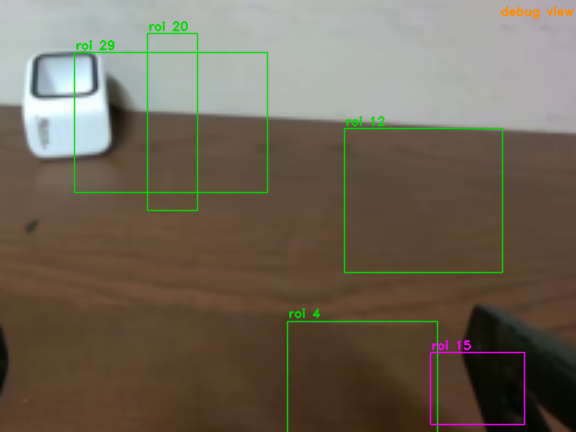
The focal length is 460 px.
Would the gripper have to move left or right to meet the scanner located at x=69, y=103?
left
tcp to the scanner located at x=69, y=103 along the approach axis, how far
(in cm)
approximately 38.6 centimeters
